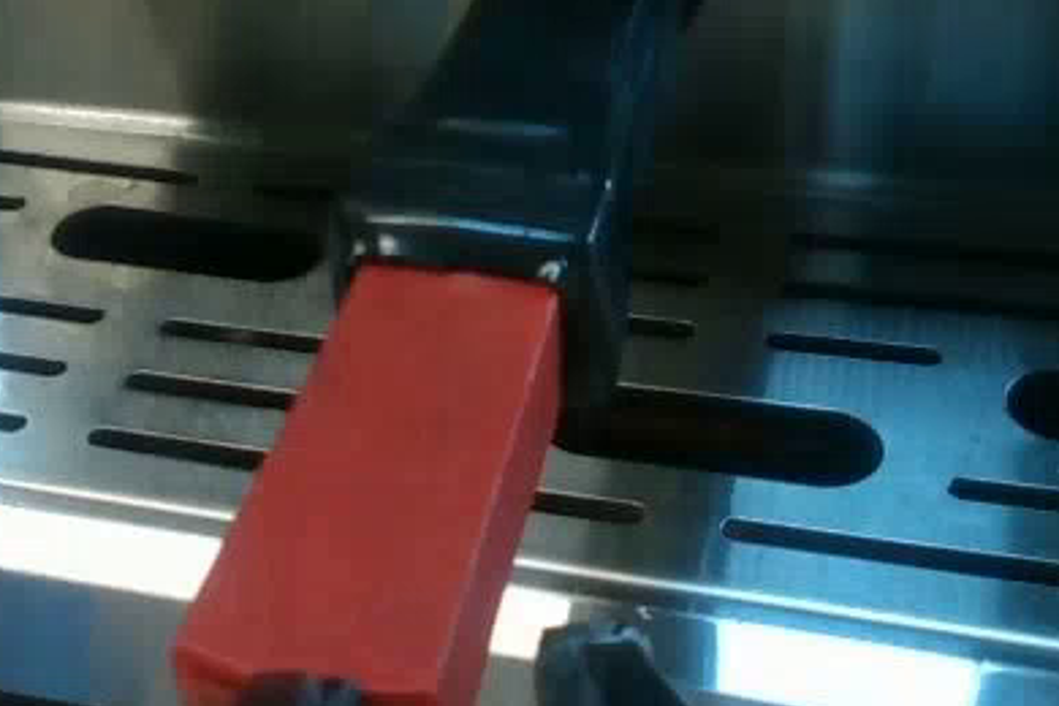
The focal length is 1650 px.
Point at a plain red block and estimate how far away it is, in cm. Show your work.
Pixel: (367, 560)
Endpoints: (255, 482), (511, 557)
Apparent size = √((511 - 255)² + (557 - 482)²) = 267 px
Actual size ≈ 2.1 cm
Distance = focal length · actual size / apparent size = 1650 · 2.1 / 267 = 13.0 cm
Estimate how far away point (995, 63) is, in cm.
30.1
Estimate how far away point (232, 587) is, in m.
0.12
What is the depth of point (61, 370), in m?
0.30
